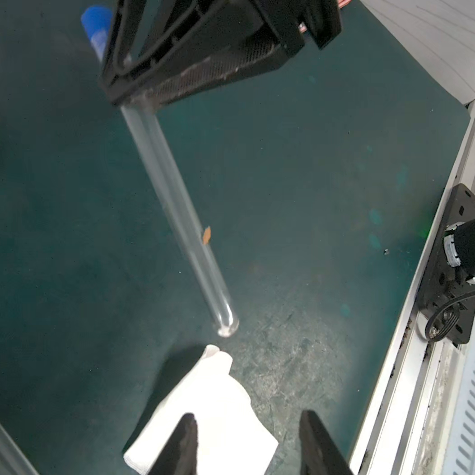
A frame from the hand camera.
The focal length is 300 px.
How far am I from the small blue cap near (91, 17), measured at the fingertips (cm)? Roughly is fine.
The small blue cap near (91, 17) is 18 cm away.
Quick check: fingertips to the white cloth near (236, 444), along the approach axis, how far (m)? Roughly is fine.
Roughly 0.07 m.
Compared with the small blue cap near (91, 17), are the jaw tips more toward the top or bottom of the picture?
The jaw tips are closer to the bottom edge than the small blue cap near (91, 17).
